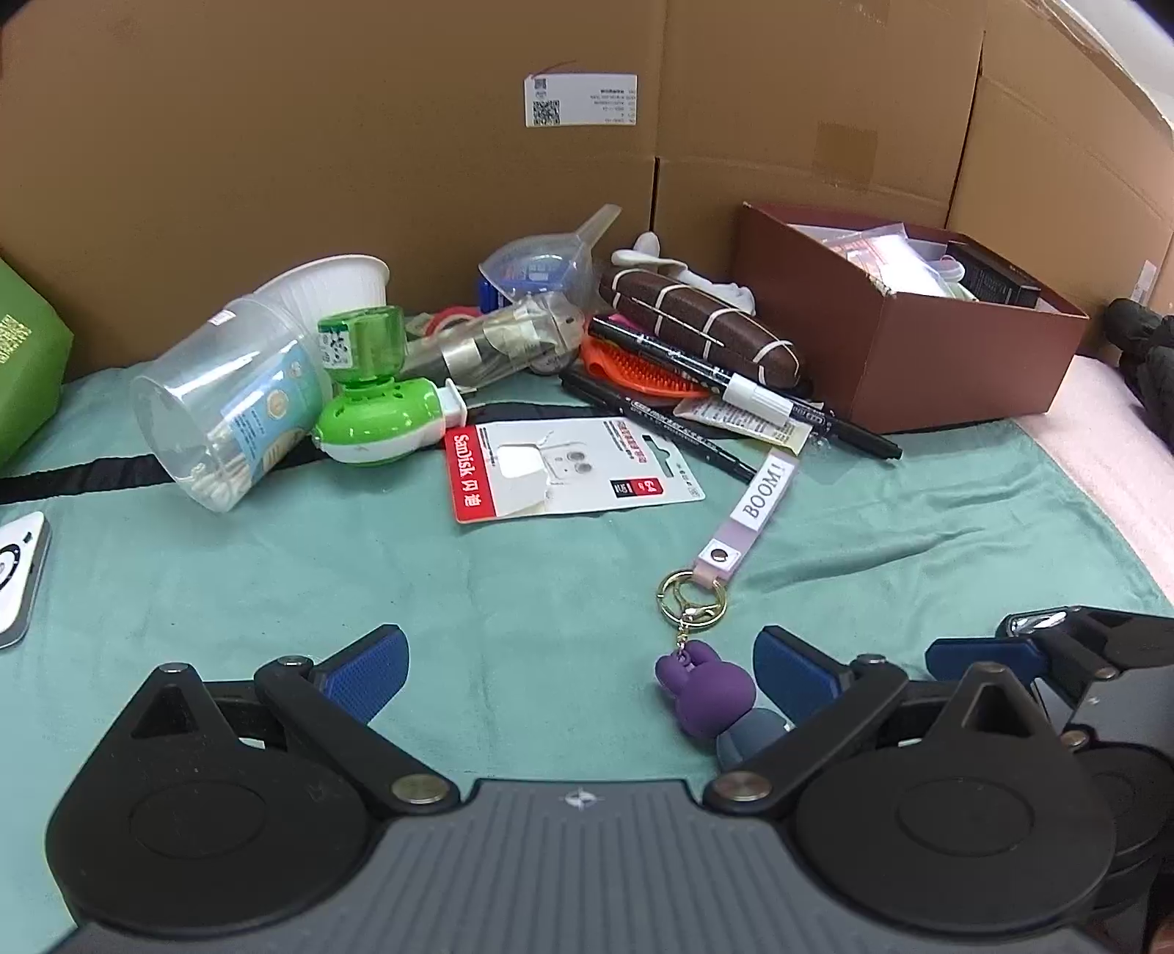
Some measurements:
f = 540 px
### Please work out how wide the purple toy is.
Close to 25 millimeters.

### Determine the distance from the purple toy at 711,690 to the black pen at 577,382.
About 219 millimeters.

### Could you figure out which of the purple toy and the black pen at 577,382 is farther away?
Probably the black pen.

